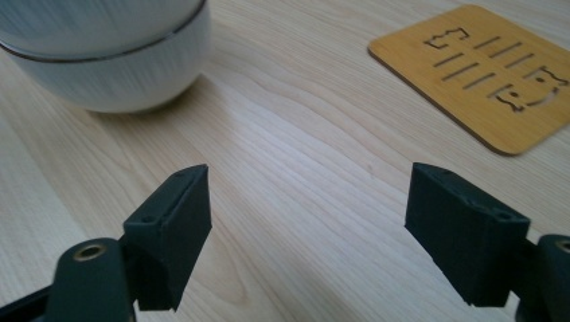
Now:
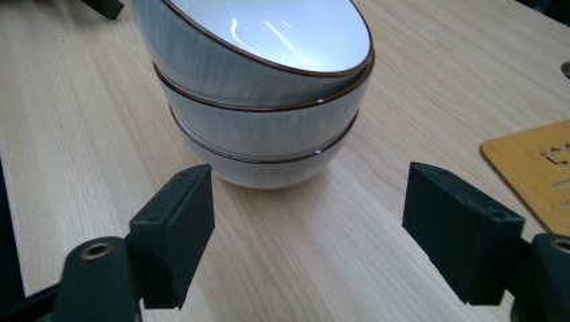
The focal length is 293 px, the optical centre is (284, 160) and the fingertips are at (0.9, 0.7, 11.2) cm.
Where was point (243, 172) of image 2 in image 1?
[84, 81]
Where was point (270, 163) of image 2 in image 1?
[102, 59]
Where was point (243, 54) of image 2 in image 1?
out of view
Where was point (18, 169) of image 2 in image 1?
out of view
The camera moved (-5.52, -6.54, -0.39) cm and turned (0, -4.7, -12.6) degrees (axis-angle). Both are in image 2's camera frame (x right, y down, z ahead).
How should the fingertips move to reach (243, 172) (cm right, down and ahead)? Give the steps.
Match in image 1: (84, 81)
Lens distortion: small
Without the rotation = (84, 81) rotated by (0, 4.7, 12.6) degrees = (138, 48)
Parallax in y = 48 - 172 = -124 px
Pixels from centre = 48 - 160 = -112 px
Depth = (focal length * move down - pixels from centre * move ahead) / parallax = (293 * (-6.54) - (-112) * (-0.39)) / (-124) = (-1916.22 - 43.68) / (-124) = -1959.9 / (-124) = 15.8 cm
Right of the camera = (x - centre x) * depth / focal length = (243 - 284) * 15.8 / 293 = -2.2 cm
Down from the camera = (y - centre y) * depth / focal length = (172 - 160) * 15.8 / 293 = 0.6 cm
Offset = (right, down, depth) - fingertips = (-2.2, 0.6, 15.8) - (0.9, 0.7, 11.2) = (-3.1, -0.1, 4.6) cm
Between the fingers? no
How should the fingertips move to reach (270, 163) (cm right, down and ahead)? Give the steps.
Match in image 1: (102, 59)
Lens distortion: small
Without the rotation = (102, 59) rotated by (0, 4.7, 12.6) degrees = (158, 30)
Parallax in y = 30 - 163 = -133 px
Pixels from centre = 30 - 160 = -130 px
Depth = (focal length * move down - pixels from centre * move ahead) / parallax = (293 * (-6.54) - (-130) * (-0.39)) / (-133) = (-1916.22 - 50.7) / (-133) = -1966.92 / (-133) = 14.8 cm
Right of the camera = (x - centre x) * depth / focal length = (270 - 284) * 14.8 / 293 = -0.7 cm
Down from the camera = (y - centre y) * depth / focal length = (163 - 160) * 14.8 / 293 = 0.2 cm
Offset = (right, down, depth) - fingertips = (-0.7, 0.2, 14.8) - (0.9, 0.7, 11.2) = (-1.6, -0.5, 3.6) cm
Between the fingers? no
